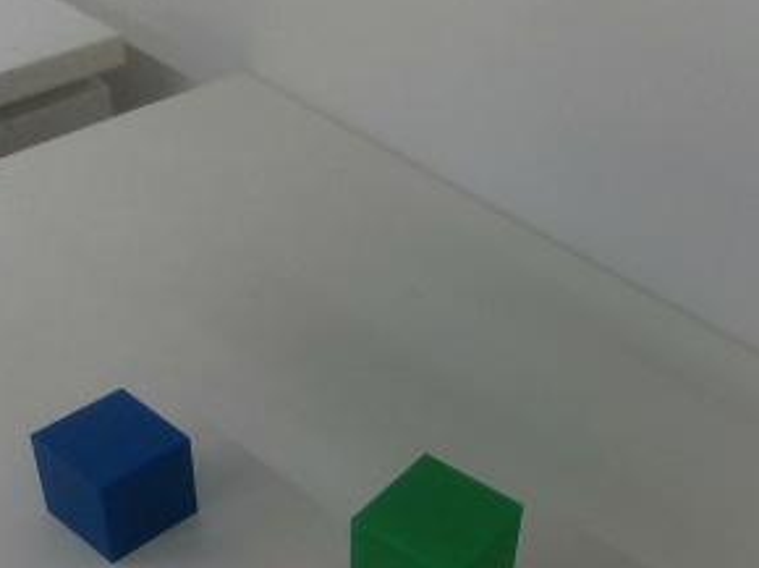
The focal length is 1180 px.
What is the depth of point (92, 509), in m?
0.535
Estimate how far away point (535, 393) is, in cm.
68.5
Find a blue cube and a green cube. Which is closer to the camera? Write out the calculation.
Blue cube: pixel (111, 454), depth ≈ 53.5 cm
Green cube: pixel (438, 530), depth ≈ 45.0 cm
Compare the depths: 45.0 < 53.5
Closer: green cube
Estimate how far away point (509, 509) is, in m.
0.461
